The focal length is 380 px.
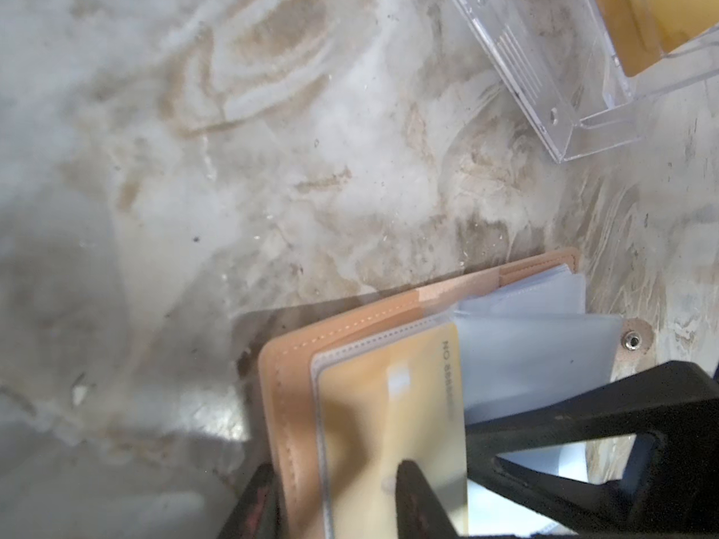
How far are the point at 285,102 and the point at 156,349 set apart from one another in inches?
2.42

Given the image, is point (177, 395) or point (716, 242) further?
point (716, 242)

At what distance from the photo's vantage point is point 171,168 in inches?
3.08

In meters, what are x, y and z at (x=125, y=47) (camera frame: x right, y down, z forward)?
(-0.045, -0.040, 0.072)

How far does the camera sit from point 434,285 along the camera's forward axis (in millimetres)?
130

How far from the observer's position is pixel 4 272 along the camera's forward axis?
62mm

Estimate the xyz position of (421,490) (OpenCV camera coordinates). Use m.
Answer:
(0.013, 0.044, 0.083)

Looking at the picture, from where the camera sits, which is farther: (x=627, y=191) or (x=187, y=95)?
(x=627, y=191)

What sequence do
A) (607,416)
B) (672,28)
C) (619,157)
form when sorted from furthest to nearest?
(619,157)
(672,28)
(607,416)

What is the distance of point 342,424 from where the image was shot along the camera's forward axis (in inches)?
3.93

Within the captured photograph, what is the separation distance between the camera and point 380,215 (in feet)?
0.381

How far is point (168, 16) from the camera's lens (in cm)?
7.6

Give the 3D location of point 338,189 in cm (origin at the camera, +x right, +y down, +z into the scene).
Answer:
(-0.6, -2.0, 10.6)

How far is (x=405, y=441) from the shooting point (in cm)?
11.3

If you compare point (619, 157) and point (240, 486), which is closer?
point (240, 486)

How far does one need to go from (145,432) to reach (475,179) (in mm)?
127

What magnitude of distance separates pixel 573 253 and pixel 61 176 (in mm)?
208

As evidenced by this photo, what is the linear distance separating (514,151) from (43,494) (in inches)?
6.85

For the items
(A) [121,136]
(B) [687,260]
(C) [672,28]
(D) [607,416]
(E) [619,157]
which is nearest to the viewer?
(A) [121,136]

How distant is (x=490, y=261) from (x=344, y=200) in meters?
0.074

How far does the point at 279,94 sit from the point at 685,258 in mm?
378

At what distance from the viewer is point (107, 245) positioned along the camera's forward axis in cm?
7.2

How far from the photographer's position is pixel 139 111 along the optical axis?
7.4cm
